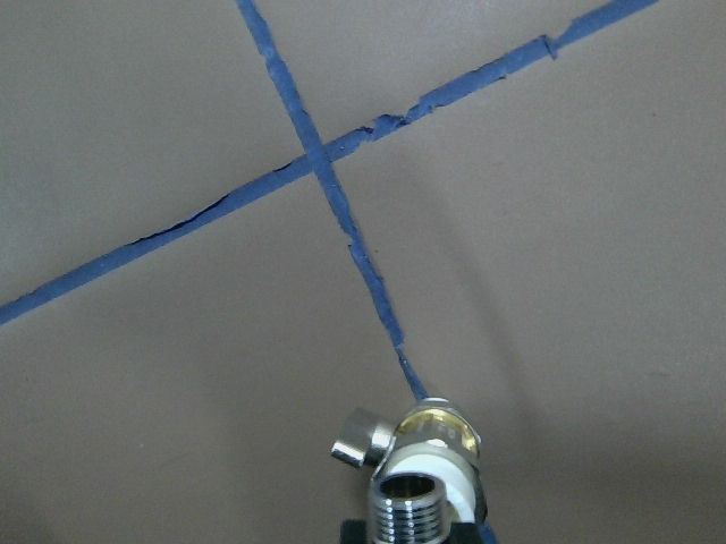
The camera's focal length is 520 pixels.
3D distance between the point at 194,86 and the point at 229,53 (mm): 26
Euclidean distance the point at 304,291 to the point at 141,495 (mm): 148
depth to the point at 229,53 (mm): 277
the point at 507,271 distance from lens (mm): 258
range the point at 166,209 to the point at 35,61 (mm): 116
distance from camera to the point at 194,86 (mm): 281
